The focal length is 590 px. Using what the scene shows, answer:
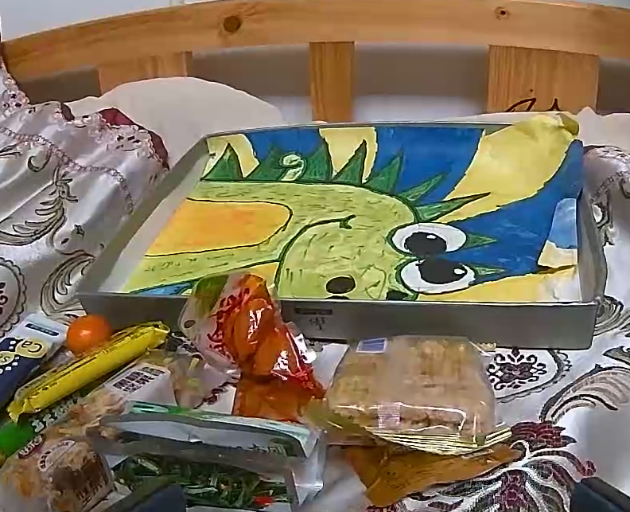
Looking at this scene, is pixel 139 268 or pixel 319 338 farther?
pixel 139 268

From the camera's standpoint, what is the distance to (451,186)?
496 millimetres

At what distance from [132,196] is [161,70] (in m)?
0.18

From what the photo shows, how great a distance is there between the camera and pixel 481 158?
1.676ft

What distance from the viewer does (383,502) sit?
20.4cm

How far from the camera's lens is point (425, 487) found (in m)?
0.20

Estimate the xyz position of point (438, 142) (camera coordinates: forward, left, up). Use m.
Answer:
(0.527, -0.110, 0.104)

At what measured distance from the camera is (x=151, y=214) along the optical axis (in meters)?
0.51

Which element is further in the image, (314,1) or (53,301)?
(314,1)

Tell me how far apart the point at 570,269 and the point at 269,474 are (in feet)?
0.82

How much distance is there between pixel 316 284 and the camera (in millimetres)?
417

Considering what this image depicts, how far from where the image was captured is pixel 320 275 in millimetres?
424

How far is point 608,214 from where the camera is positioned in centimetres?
41.6

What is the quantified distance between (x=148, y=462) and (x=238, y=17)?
506 mm

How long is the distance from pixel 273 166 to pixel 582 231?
295 millimetres

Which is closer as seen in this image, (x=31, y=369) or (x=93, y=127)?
(x=31, y=369)

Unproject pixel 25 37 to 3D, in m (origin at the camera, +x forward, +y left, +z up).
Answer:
(0.667, 0.374, 0.290)

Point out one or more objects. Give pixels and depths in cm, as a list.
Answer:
- green vegetable packet (212, 452): 24.2 cm
- rice cracker pack (411, 392): 25.2 cm
- grey tray (451, 326): 33.3 cm
- red-orange packet (264, 349): 32.0 cm
- yellow bar (93, 373): 32.5 cm
